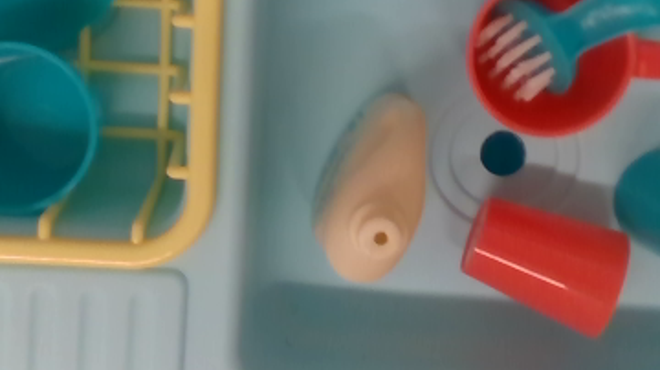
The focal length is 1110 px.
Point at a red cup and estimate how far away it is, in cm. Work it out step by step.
Location: (560, 266)
Opposite edges: (468, 239), (621, 290)
Apparent size = √((621 - 468)² + (290 - 239)²) = 161 px
Actual size ≈ 5.7 cm
Distance from the camera = focal length · actual size / apparent size = 1110 · 5.7 / 161 = 39.3 cm
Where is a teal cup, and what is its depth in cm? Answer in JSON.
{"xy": [10, 119], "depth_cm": 41.6}
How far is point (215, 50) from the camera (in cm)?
35.8
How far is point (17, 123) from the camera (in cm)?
41.7
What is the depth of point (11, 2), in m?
0.394
